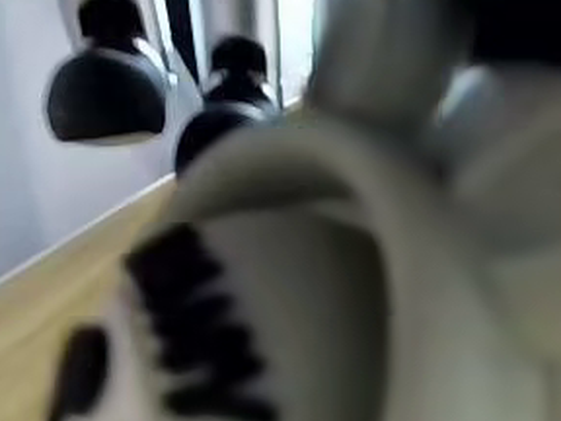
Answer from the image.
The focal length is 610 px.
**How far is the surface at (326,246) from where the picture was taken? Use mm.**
~66 mm

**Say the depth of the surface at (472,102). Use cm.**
~7.3 cm

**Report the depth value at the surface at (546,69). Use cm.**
~6.6 cm

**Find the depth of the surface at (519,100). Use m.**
~0.067 m

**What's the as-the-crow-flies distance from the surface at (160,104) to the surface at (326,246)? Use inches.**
~3.5 in

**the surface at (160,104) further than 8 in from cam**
No

